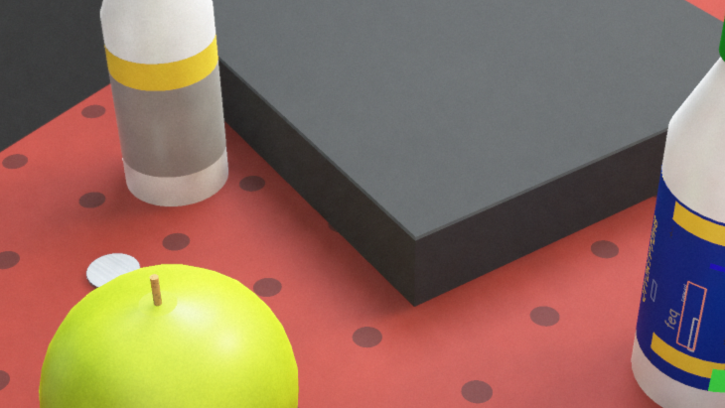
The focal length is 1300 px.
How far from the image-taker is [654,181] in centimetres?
52.8

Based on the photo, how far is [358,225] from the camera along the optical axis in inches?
19.65

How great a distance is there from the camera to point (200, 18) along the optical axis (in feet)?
1.61

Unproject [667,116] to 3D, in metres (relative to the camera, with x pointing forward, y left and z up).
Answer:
(0.521, -0.123, 0.035)

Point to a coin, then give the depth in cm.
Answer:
(109, 268), 50.0 cm

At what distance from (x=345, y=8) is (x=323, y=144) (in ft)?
0.35

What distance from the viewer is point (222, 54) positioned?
0.56m

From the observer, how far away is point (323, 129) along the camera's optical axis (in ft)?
1.70

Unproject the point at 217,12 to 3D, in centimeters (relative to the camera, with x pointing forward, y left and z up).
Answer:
(59.1, 6.6, 8.7)

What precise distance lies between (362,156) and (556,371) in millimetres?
113

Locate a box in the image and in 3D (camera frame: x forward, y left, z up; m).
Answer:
(457,95), at (0.535, -0.039, 0.045)

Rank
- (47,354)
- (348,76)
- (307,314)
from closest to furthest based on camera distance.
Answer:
(47,354), (307,314), (348,76)

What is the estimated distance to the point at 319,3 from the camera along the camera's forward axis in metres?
0.60

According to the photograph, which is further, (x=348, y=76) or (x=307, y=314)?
(x=348, y=76)

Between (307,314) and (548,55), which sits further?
(548,55)

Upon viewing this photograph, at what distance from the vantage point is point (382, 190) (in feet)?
1.59

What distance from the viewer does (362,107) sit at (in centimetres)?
52.9

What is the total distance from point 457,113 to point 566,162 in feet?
0.17

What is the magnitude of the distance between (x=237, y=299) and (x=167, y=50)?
13.7 cm
